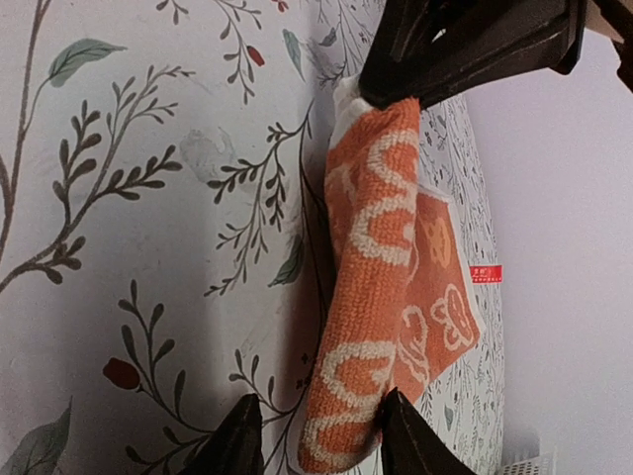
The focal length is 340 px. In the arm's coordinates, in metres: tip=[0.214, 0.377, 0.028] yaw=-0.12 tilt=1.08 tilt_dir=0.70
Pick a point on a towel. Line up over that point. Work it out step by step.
Towel: pixel (381, 225)
Spot straight below the gripper: (322, 407)
Offset right in the image ≈ -0.006 m (as if seen from straight overhead; perspective puts the point's pixel right of the landing spot)
Offset up in the image ≈ 0.051 m
Image right, in the arm's axes = (cos(yaw), sin(yaw)) = (cos(-0.12), sin(-0.12)) = (0.993, -0.120)
Image up, in the arm's axes = (-sin(yaw), cos(yaw)) = (0.120, 0.993)
Move = offset right * image right + offset up * image up = -0.006 * (0.993, -0.120) + 0.051 * (0.120, 0.993) = (0.000, 0.051) m
Goal = tip + move = (0.214, 0.377) + (0.000, 0.051) = (0.214, 0.428) m
Distance to move = sqrt(0.000^2 + 0.051^2) = 0.051 m
Lined up to begin with (within 0.02 m)? 0.051 >= 0.02, so no
